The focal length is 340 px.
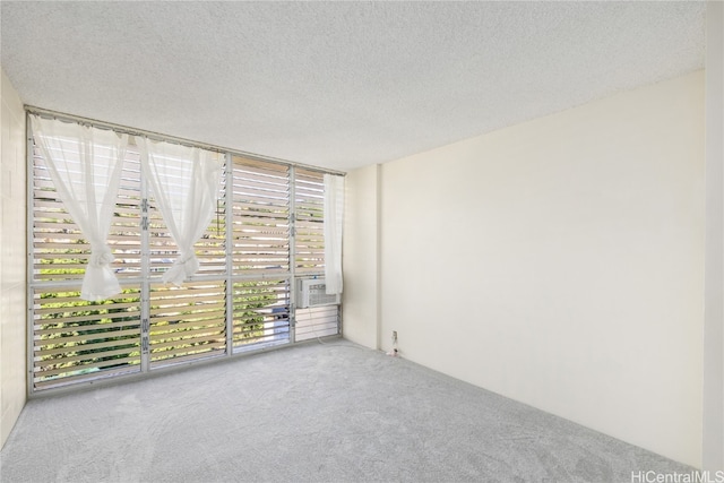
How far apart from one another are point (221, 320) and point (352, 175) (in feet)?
7.95

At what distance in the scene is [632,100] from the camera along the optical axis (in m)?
2.20

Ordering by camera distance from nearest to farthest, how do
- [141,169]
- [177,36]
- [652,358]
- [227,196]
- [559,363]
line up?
1. [177,36]
2. [652,358]
3. [559,363]
4. [141,169]
5. [227,196]

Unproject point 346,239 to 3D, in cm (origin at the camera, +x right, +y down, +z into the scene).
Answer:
(-21, -3, 464)

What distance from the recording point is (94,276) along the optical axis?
9.22ft

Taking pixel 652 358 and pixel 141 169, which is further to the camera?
pixel 141 169

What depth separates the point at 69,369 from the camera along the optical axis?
2.86m

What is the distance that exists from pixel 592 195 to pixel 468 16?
61.9 inches

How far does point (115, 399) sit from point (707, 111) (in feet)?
14.0

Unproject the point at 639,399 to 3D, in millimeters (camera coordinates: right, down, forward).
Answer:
(1781, 1015, 2152)

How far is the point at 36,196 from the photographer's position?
2.75 metres

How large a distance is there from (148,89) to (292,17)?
1.32m

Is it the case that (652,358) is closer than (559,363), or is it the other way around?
(652,358)

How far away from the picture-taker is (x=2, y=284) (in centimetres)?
212

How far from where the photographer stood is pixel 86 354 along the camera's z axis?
2.94 metres

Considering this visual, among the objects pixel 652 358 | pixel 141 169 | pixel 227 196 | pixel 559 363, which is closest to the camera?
pixel 652 358

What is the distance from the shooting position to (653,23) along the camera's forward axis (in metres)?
1.57

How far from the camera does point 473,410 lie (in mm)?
2607

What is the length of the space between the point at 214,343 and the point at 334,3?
339cm

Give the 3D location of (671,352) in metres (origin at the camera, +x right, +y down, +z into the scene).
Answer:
(1.88, 0.67, 2.04)

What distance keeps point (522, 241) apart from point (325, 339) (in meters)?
2.85

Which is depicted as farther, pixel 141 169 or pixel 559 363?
pixel 141 169

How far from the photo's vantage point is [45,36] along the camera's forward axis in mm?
1712
